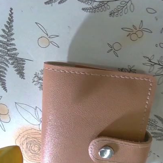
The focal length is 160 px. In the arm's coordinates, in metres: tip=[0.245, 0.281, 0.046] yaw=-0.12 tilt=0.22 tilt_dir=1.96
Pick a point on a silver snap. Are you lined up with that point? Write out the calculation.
Silver snap: at (105, 152)
Where the gripper would land: (99, 143)
Gap right in the picture ≈ 0.004 m
Gap up in the picture ≈ -0.006 m
Picture right, in the arm's axes = (cos(yaw), sin(yaw)) = (cos(-0.12), sin(-0.12)) = (0.993, -0.120)
Picture up, in the arm's axes = (-sin(yaw), cos(yaw)) = (0.120, 0.993)
Move = gap right × picture right + gap up × picture up = 0.004 × (0.993, -0.120) + (-0.006) × (0.120, 0.993) = (0.003, -0.006) m
New position = tip + move = (0.245, 0.281) + (0.003, -0.006) = (0.248, 0.275) m
Distance to move = √(0.003² + (-0.006)²) = 0.007 m
Lined up (within 0.02 m)? 0.007 < 0.02, so yes
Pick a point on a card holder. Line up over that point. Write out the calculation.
Card holder: at (94, 117)
Where the gripper would land: (99, 143)
Gap right in the picture ≈ -0.003 m
Gap up in the picture ≈ 0.017 m
Picture right, in the arm's axes = (cos(yaw), sin(yaw)) = (cos(-0.12), sin(-0.12)) = (0.993, -0.120)
Picture up, in the arm's axes = (-sin(yaw), cos(yaw)) = (0.120, 0.993)
Move = gap right × picture right + gap up × picture up = -0.003 × (0.993, -0.120) + 0.017 × (0.120, 0.993) = (-0.001, 0.017) m
New position = tip + move = (0.245, 0.281) + (-0.001, 0.017) = (0.244, 0.298) m
Distance to move = √((-0.001)² + 0.017²) = 0.017 m
Lined up to begin with (within 0.02 m)? 0.017 < 0.02, so yes
